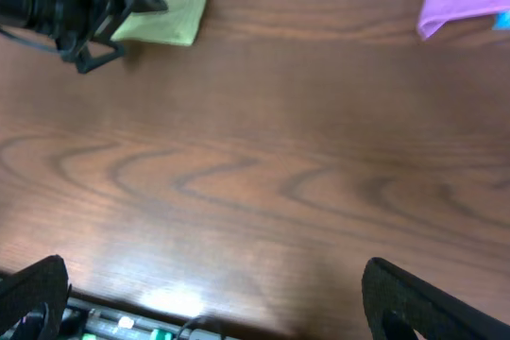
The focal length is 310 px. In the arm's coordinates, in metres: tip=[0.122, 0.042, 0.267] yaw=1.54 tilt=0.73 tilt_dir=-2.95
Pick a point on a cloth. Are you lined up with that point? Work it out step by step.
Cloth: pixel (169, 27)
Spot straight below the gripper: (257, 263)
Error right in the image ≈ -0.118 m
Error up in the image ≈ 0.336 m
Image right, in the arm's axes = (cos(yaw), sin(yaw)) = (cos(1.54), sin(1.54)) = (0.031, 1.000)
Image up, in the arm's axes = (-sin(yaw), cos(yaw)) = (-1.000, 0.031)
Move = error right × image right + error up × image up = -0.118 × (0.031, 1.000) + 0.336 × (-1.000, 0.031) = (-0.340, -0.108) m
Goal = tip + move = (0.122, 0.042) + (-0.340, -0.108) = (-0.218, -0.066) m
Length of the move = √((-0.340)² + (-0.108)²) = 0.357 m
Lined up (within 0.02 m)? 0.357 ≥ 0.02, so no
